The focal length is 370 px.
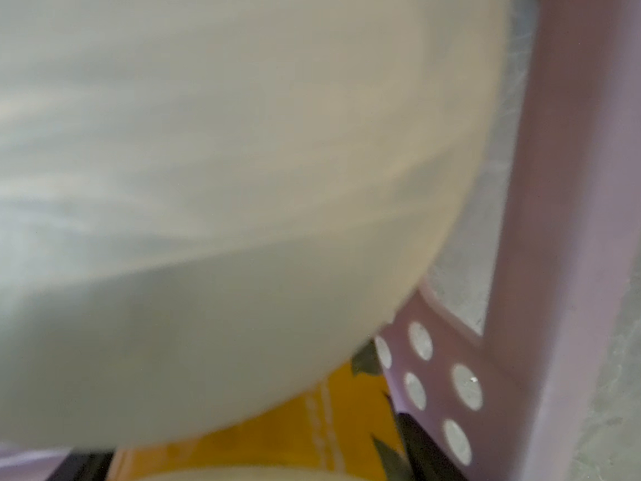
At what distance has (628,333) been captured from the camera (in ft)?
0.774

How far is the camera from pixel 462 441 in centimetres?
17.9

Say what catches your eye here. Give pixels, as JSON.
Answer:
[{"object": "blurred white lid", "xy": [83, 145]}]

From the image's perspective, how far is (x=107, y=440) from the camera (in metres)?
0.055

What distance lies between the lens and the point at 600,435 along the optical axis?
26.7 cm
